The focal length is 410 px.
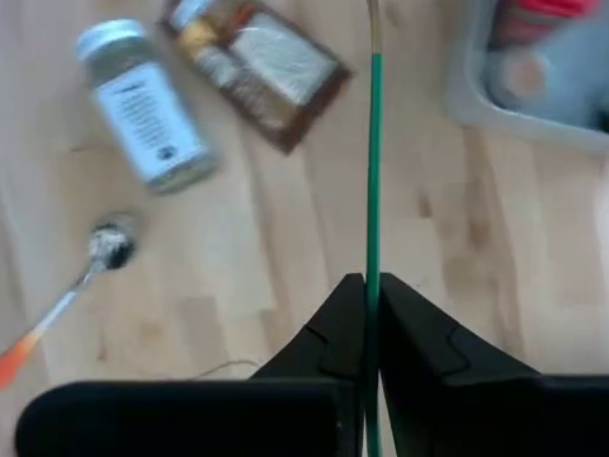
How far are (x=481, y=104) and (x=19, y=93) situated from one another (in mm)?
314

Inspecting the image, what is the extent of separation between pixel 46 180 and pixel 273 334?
7.88 inches

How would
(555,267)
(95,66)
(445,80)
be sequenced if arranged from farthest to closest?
1. (555,267)
2. (445,80)
3. (95,66)

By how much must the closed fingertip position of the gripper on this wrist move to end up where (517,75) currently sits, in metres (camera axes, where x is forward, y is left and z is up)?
(0.134, -0.111, 0.112)

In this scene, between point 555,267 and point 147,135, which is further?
point 555,267

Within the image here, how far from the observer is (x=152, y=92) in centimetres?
26.5

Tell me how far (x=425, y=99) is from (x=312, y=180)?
105 millimetres

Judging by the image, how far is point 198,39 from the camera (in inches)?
10.76

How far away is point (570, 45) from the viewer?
30.0 centimetres

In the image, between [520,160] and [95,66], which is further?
[520,160]

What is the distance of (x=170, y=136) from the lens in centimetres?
26.7

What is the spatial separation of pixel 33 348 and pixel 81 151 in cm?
15.1

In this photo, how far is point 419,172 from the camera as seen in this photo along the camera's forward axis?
0.310 metres

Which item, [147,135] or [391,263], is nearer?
[147,135]

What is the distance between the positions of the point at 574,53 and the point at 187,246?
33.1 centimetres

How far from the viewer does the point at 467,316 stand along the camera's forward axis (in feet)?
1.048

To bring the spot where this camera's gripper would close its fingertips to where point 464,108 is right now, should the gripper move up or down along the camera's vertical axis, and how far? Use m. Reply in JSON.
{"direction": "up", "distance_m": 0.098}

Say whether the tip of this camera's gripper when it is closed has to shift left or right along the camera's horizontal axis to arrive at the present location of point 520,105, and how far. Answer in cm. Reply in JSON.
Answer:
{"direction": "right", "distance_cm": 11.8}

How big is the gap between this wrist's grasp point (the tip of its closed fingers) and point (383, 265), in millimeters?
212

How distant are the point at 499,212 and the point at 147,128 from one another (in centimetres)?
26.0

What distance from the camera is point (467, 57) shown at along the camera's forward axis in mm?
231

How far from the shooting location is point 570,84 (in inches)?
11.85

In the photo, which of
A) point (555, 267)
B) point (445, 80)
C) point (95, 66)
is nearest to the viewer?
point (95, 66)

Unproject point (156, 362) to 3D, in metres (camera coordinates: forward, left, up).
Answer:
(0.324, 0.112, -0.102)

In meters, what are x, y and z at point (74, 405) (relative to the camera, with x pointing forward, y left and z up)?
(0.037, 0.020, -0.015)

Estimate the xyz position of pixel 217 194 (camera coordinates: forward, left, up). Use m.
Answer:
(0.312, 0.064, 0.025)

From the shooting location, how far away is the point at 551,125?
0.744ft
